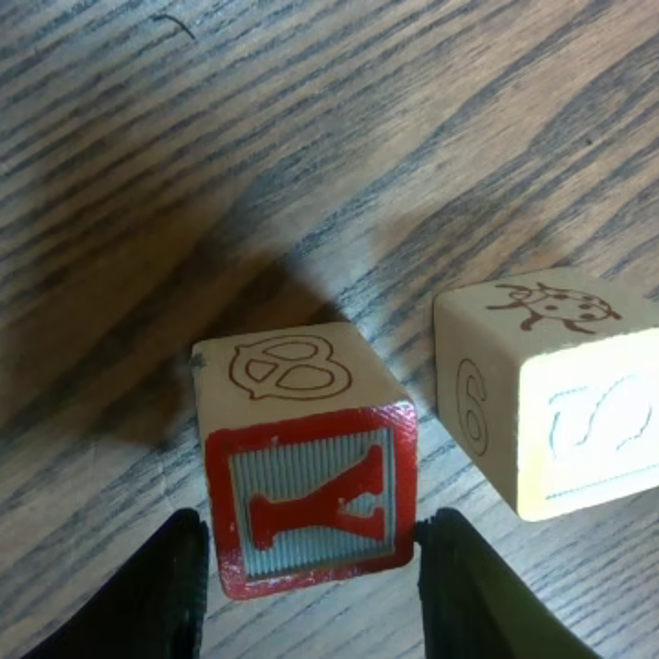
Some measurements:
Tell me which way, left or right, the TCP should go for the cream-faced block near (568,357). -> Right
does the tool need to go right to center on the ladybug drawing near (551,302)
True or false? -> True
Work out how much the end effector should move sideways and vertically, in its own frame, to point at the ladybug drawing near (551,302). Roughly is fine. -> Right by 4 centimetres / up by 3 centimetres
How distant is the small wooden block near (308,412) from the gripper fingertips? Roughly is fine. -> 3 centimetres
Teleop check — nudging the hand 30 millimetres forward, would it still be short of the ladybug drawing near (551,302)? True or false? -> False
